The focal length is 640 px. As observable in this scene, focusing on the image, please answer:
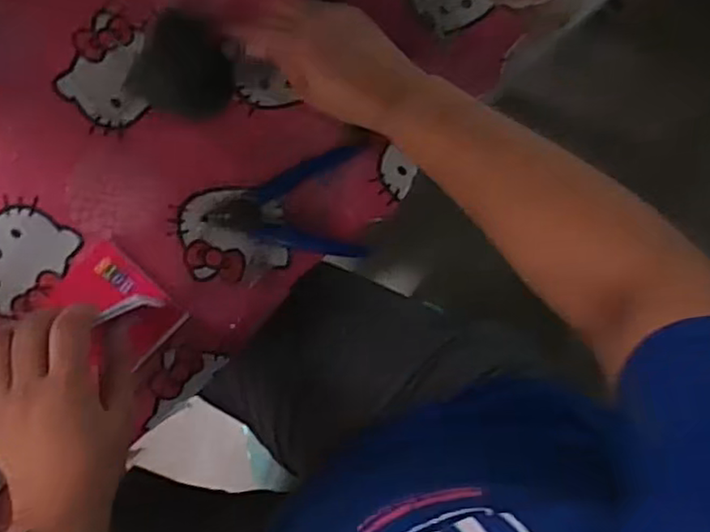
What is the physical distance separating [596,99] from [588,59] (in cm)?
8.3

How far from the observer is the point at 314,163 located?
508 mm

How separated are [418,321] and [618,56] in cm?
91.0

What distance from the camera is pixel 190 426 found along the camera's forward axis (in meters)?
1.210

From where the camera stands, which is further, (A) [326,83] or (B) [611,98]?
(B) [611,98]

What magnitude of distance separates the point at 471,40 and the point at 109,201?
1.016ft

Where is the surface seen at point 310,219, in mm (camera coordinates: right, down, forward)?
(-34, -36, 499)

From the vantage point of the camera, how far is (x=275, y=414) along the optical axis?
0.527 metres

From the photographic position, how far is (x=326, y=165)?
1.658 feet

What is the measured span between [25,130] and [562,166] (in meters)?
0.386

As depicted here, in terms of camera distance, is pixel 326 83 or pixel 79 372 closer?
pixel 79 372

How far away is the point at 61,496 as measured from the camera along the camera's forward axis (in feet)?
1.247

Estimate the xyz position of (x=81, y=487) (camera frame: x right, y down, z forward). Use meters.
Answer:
(-0.160, 0.130, 0.383)

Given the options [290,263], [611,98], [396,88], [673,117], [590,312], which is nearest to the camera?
[590,312]

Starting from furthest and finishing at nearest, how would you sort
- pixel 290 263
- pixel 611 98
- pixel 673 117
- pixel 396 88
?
pixel 673 117 → pixel 611 98 → pixel 290 263 → pixel 396 88

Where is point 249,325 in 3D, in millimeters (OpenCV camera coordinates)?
(-79, 45, 490)

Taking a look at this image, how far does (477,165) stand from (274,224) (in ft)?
0.535

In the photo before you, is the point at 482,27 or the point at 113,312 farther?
the point at 482,27

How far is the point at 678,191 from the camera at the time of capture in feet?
5.578

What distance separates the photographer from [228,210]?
0.495m

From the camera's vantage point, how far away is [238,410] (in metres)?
0.547

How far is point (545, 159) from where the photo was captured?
0.396 meters

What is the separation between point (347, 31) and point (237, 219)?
0.526 ft
